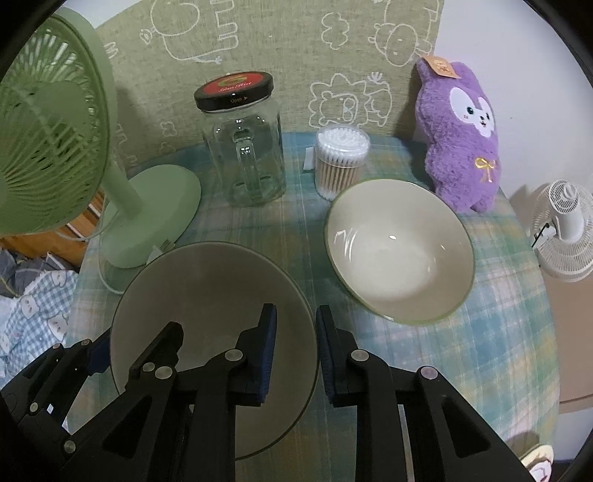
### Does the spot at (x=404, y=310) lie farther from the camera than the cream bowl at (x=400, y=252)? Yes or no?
no

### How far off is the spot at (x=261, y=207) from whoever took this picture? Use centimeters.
It's about 26.3 cm away.

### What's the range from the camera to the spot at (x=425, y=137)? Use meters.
It's roughly 0.242 m from the lens.

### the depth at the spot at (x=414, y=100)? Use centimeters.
That's 25.6 cm.

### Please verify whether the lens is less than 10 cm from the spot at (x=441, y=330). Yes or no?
no

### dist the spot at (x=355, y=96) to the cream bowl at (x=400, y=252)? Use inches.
Best guess: 9.2 in.

